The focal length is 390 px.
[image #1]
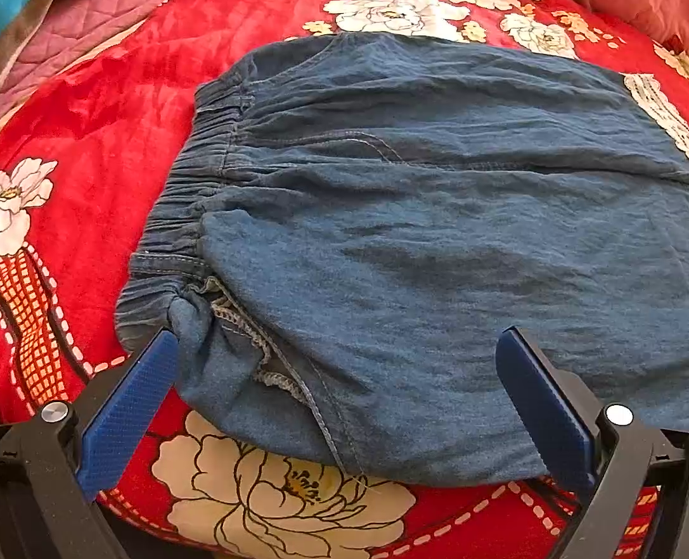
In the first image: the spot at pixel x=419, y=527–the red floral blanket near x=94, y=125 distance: 341 mm.
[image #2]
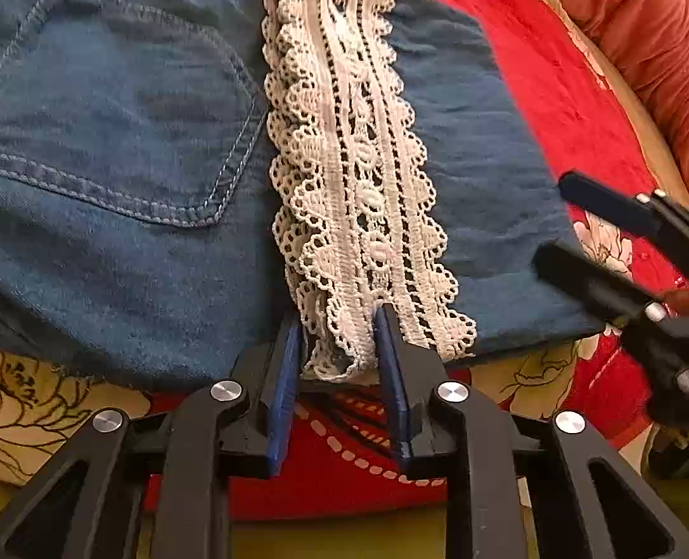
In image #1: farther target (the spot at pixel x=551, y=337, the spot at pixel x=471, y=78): The spot at pixel x=471, y=78.
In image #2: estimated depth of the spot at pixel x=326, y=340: 110 mm.
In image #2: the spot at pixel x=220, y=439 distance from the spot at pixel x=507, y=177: 186 mm.
